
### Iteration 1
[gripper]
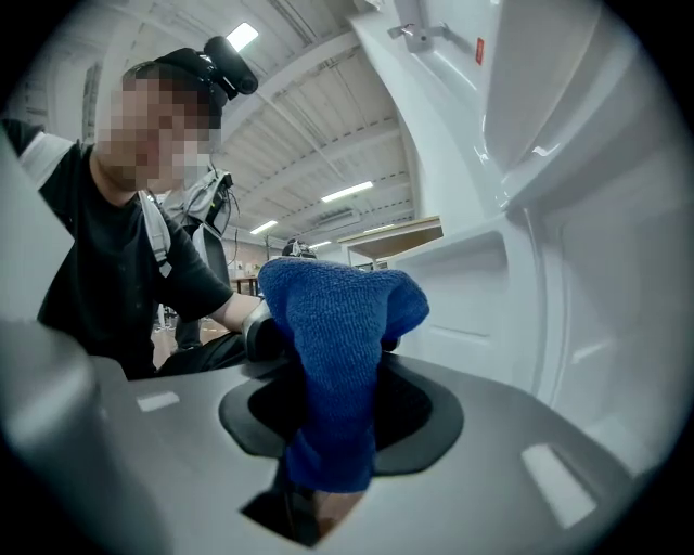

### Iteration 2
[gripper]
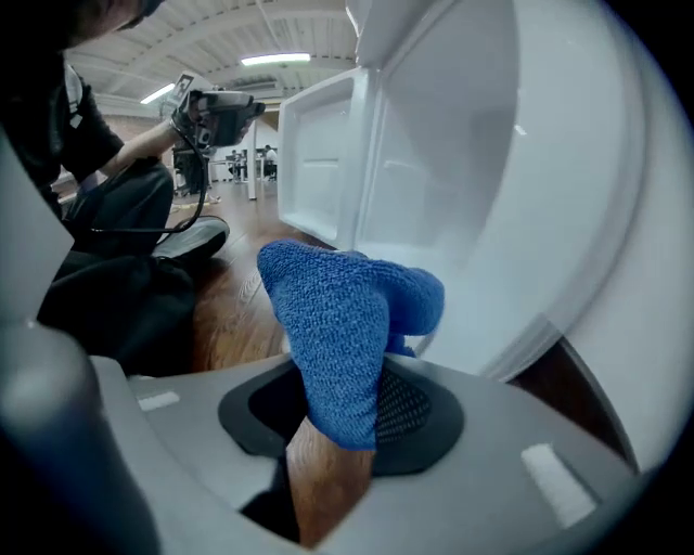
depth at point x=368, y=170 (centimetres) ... 25
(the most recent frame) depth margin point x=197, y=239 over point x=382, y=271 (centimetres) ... 21
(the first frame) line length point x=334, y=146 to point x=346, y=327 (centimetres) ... 342
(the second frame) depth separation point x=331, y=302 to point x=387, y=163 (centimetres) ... 16
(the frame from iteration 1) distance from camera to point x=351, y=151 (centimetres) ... 254
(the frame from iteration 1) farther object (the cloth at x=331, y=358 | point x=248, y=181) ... point x=248, y=181
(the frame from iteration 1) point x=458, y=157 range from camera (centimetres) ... 30
